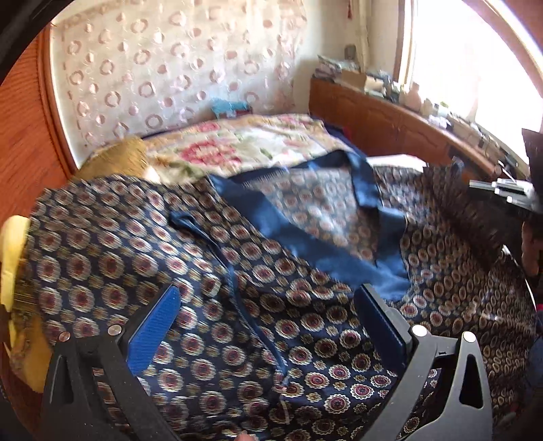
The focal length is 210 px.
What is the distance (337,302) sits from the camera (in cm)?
15.0

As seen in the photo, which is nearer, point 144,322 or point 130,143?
point 144,322

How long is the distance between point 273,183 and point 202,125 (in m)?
1.088

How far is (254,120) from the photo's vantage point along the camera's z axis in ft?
3.745

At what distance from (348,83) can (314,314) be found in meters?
1.831

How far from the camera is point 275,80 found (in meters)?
1.558

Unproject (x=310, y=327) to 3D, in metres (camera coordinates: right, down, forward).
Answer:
(0.032, 0.073, 0.138)

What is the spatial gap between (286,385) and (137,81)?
1925 mm

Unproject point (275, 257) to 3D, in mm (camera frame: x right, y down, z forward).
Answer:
(8, 26, 182)

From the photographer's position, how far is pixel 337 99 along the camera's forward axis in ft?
4.835

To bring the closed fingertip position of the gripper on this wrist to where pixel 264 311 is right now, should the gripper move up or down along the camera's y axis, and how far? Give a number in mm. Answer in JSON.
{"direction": "down", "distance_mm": 28}

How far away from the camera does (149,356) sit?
0.203 ft

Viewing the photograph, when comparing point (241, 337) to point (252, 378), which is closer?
point (252, 378)

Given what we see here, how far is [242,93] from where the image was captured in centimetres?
155.6

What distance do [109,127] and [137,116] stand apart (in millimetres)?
279

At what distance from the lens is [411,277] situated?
0.547 feet

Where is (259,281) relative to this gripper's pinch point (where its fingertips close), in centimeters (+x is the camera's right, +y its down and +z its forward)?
(-0.5, 0.8, 3.2)

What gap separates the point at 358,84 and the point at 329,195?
1.598 metres

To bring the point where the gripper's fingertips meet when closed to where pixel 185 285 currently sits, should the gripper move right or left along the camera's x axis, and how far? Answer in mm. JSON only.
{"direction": "left", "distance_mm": 57}

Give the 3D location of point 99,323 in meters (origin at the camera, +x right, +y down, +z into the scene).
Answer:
(-0.100, 0.057, 0.085)

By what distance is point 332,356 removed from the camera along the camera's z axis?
12.1cm

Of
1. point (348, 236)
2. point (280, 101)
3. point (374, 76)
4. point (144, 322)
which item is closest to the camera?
point (144, 322)

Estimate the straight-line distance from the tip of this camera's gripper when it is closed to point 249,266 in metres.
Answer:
0.044

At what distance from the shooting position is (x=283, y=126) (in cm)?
109.7

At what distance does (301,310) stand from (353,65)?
2.087m

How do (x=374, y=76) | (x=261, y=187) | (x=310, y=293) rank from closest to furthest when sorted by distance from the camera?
(x=310, y=293)
(x=261, y=187)
(x=374, y=76)

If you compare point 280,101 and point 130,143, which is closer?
point 130,143
